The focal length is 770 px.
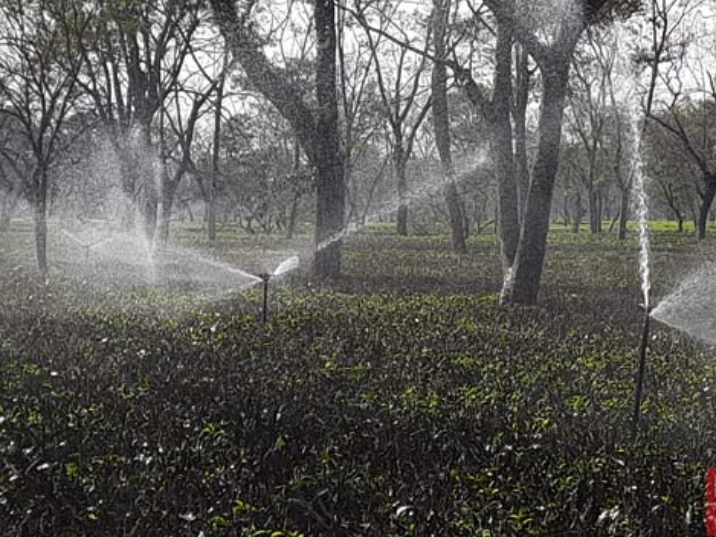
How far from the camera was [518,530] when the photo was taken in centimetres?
323

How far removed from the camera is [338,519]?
3.53 metres

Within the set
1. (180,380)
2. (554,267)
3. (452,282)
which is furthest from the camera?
(554,267)

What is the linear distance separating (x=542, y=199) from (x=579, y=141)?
1668 inches

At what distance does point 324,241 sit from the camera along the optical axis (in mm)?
14209

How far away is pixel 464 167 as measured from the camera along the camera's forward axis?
153 ft

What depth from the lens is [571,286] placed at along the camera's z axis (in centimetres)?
1300

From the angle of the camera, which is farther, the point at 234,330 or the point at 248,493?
the point at 234,330

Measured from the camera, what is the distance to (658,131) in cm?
4115

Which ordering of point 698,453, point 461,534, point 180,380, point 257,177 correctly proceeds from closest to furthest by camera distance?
point 461,534
point 698,453
point 180,380
point 257,177

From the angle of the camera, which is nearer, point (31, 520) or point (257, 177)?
point (31, 520)

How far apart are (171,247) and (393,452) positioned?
984 inches

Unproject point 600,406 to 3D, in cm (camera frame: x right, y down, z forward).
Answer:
(163, 93, 513)

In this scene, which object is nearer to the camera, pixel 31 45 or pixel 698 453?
pixel 698 453

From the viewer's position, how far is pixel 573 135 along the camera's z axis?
148 feet

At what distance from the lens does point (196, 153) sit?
174ft

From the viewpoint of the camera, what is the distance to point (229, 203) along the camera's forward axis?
59358 mm

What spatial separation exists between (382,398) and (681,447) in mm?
1922

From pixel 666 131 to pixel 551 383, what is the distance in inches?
1572

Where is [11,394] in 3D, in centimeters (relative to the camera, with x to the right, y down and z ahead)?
(-233, 85, 540)

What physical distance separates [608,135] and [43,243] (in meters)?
38.9

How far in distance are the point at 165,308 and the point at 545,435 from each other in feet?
20.6

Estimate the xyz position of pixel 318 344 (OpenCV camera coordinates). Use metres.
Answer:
(-0.36, 0.70, 7.18)
